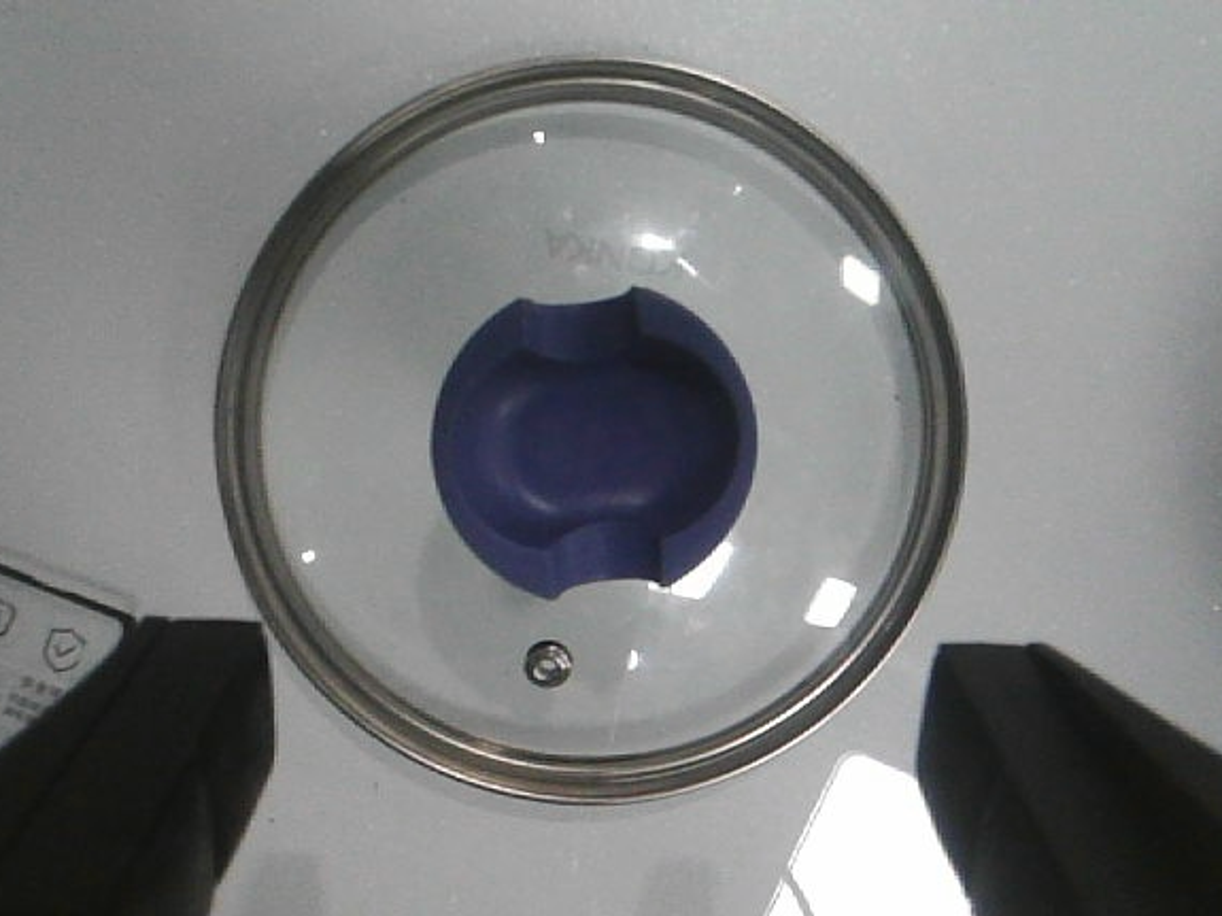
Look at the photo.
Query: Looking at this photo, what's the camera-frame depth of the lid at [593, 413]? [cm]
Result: 20.8 centimetres
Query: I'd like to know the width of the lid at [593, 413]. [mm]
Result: 174 millimetres
